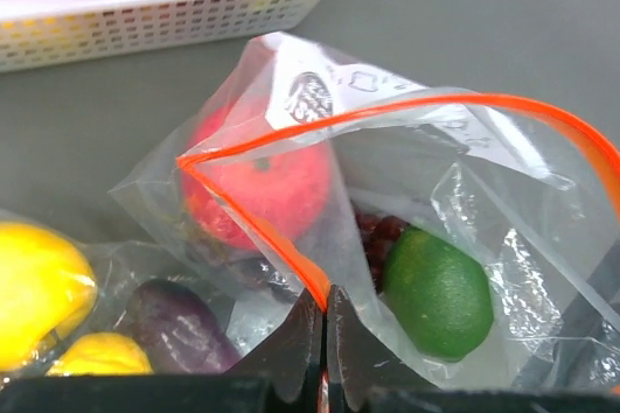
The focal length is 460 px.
1. Would a robot that believes the green fruit @ <437, 287> is further right than the lemon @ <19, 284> in this view be mistaken?
A) yes B) no
B)
2. If the image were flipped top to bottom before planning, on which side, right or left, would the lemon appear?
A) left B) right
A)
